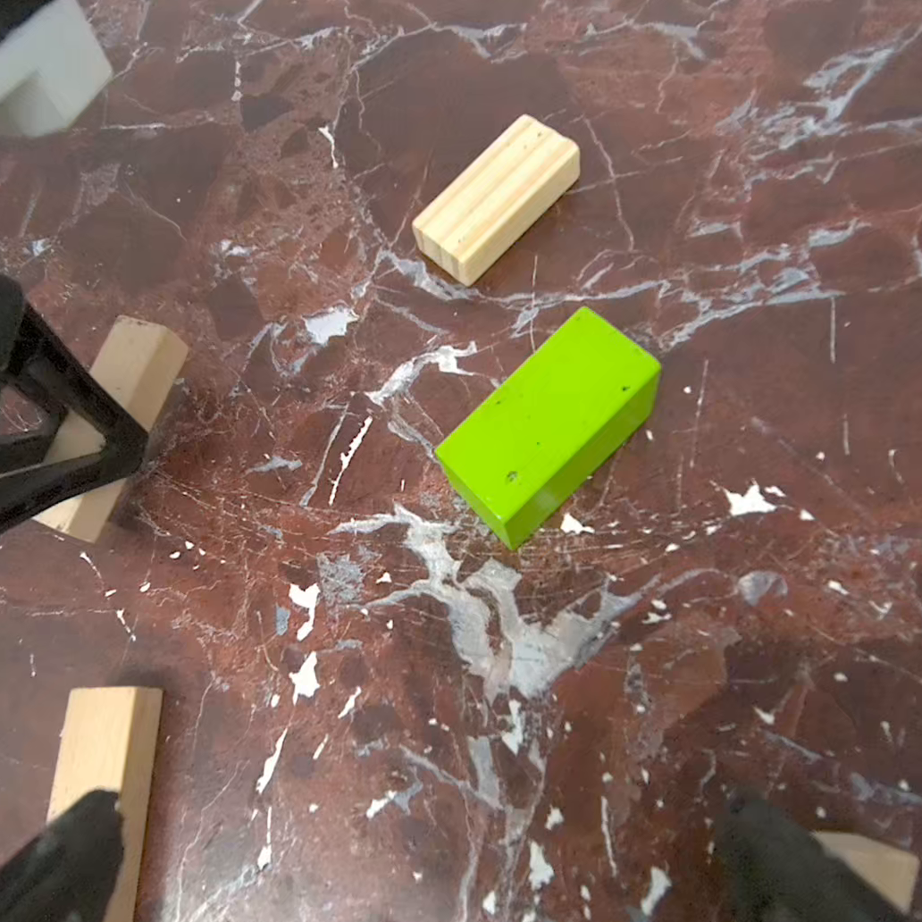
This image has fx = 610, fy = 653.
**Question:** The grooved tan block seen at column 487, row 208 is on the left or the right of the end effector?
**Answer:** Right

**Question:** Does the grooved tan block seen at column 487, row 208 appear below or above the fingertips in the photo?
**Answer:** Above

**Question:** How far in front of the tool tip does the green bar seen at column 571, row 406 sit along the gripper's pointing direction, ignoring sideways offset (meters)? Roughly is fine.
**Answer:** 0.10 m

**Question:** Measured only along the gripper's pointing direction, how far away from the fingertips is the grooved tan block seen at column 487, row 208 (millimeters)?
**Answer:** 175 mm

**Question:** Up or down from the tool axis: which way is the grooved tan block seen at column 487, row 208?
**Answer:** Up

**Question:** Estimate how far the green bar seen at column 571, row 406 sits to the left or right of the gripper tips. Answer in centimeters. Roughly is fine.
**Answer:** Right 5 cm

